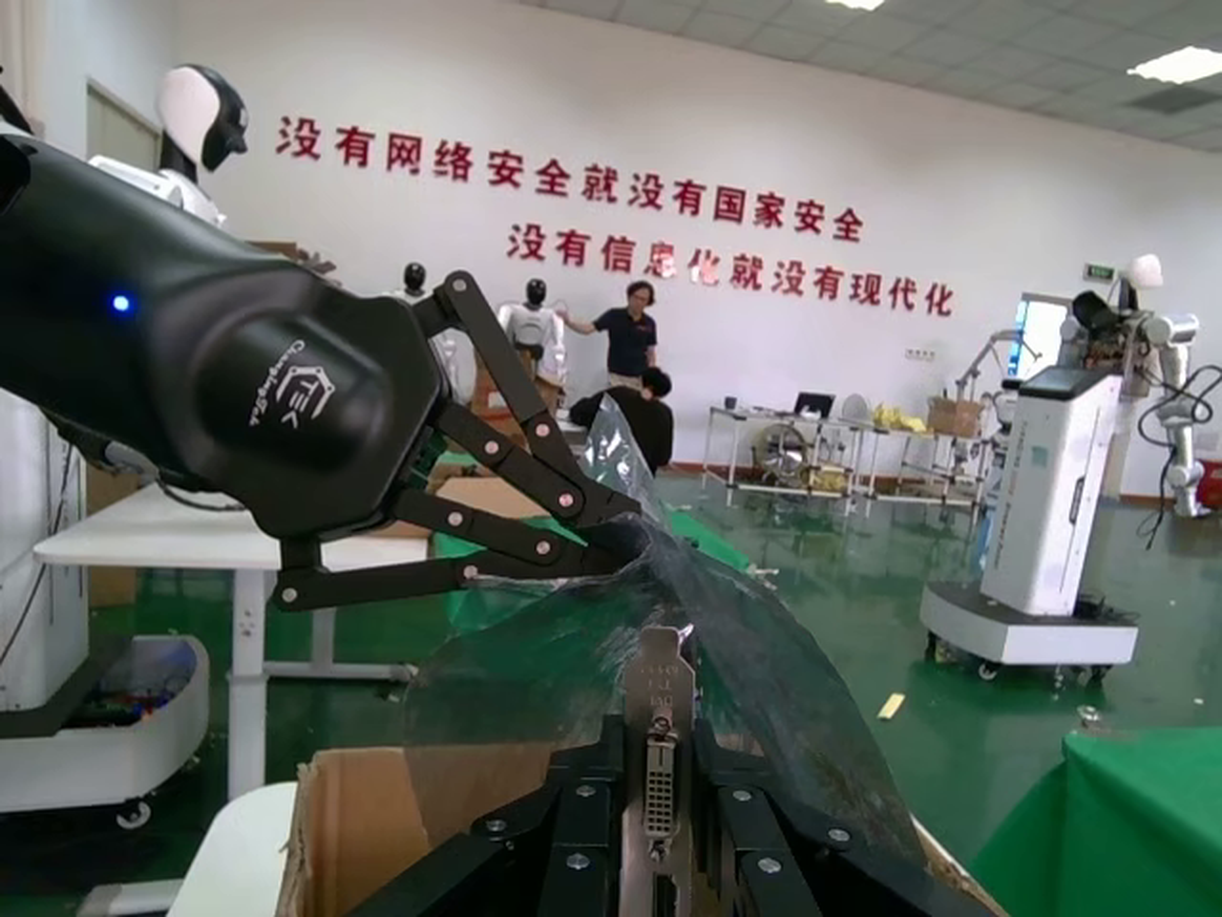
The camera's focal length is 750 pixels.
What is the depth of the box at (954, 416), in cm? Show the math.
Actual size: about 35.4 cm
Edges: (929, 413), (978, 420)
Apparent size = sqrt((978 - 929)^2 + (420 - 413)^2) = 49 px
Depth = focal length * actual size / apparent size = 750 * 35.4 / 49 = 541.8 cm
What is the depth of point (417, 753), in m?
0.192
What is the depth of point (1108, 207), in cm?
611.1
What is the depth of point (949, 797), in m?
2.033
